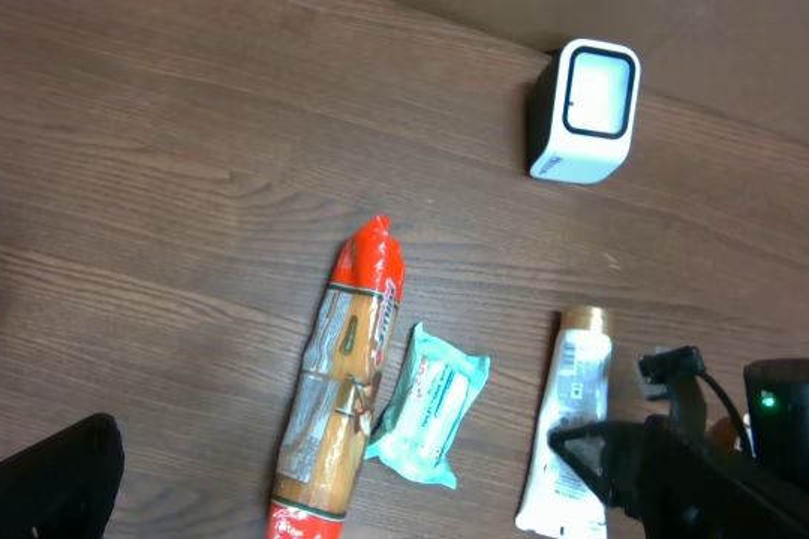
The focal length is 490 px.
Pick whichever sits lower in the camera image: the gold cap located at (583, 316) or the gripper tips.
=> The gripper tips.
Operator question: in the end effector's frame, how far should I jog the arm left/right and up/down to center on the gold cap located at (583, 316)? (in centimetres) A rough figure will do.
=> 21 centimetres right / 18 centimetres down.
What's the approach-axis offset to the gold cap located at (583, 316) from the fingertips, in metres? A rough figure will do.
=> 0.34 metres.
